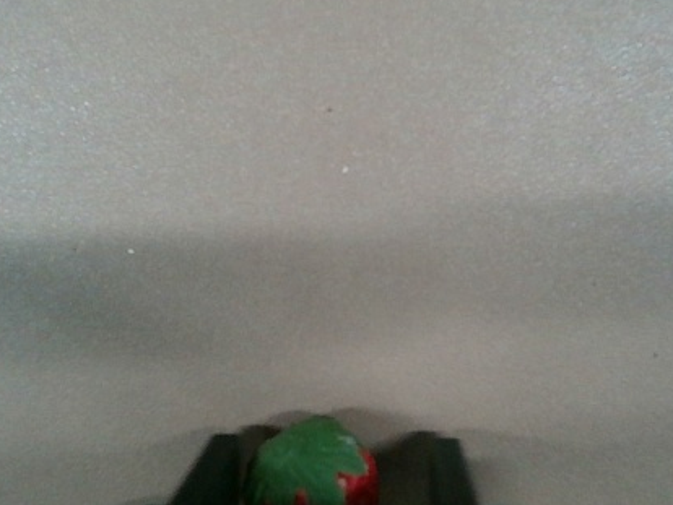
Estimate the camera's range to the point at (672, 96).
I'd say 14.3 cm.
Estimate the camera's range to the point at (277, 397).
I'd say 15.7 cm.
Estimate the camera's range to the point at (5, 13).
I'd say 15.2 cm.
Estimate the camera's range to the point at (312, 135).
I'd say 15.0 cm.
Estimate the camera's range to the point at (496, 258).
I'd say 14.9 cm.
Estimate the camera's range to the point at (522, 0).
I'd say 14.3 cm.
